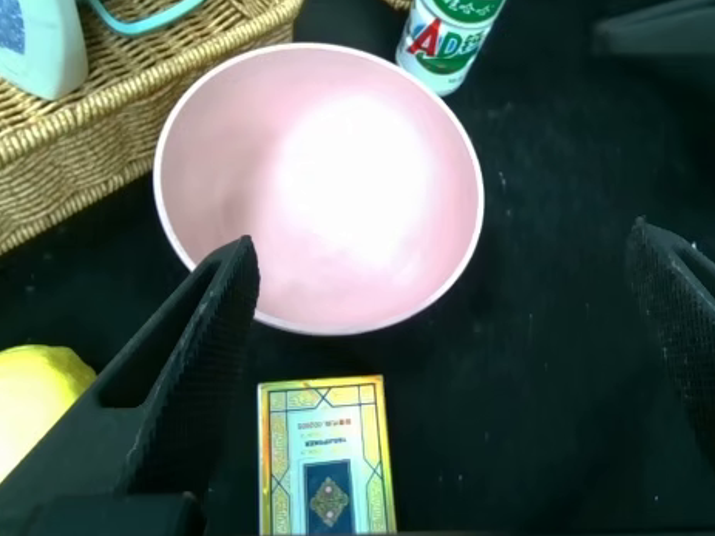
the card box at x=321, y=459 range from camera	9.2 inches
the surface at x=385, y=342 range from camera	10.8 inches
the surface at x=96, y=488 range from camera	2.6 inches
the surface at x=440, y=508 range from camera	9.7 inches
the surface at x=238, y=428 range from camera	9.8 inches
the surface at x=292, y=85 range from camera	10.4 inches
the surface at x=13, y=67 depth	10.3 inches
direct distance the card box at x=321, y=459–the surface at x=167, y=213	5.1 inches
